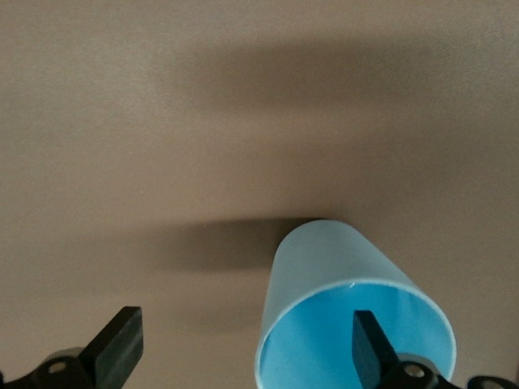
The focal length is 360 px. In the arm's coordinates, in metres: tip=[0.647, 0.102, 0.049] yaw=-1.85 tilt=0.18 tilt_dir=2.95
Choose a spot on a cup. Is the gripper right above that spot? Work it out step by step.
Cup: at (336, 275)
Where the gripper would land: (251, 271)
Offset right in the image ≈ 0.036 m
Offset up in the image ≈ 0.036 m
Image right, in the arm's axes = (cos(yaw), sin(yaw)) = (cos(-1.85), sin(-1.85)) = (-0.276, -0.961)
Image up, in the arm's axes = (-sin(yaw), cos(yaw)) = (0.961, -0.276)
Move = offset right * image right + offset up * image up = 0.036 * (-0.276, -0.961) + 0.036 * (0.961, -0.276) = (0.025, -0.045) m
New position = tip + move = (0.647, 0.102) + (0.025, -0.045) = (0.672, 0.057) m
Length of the move = sqrt(0.025^2 + (-0.045)^2) = 0.051 m
Lined up (within 0.02 m)? 0.051 >= 0.02, so no
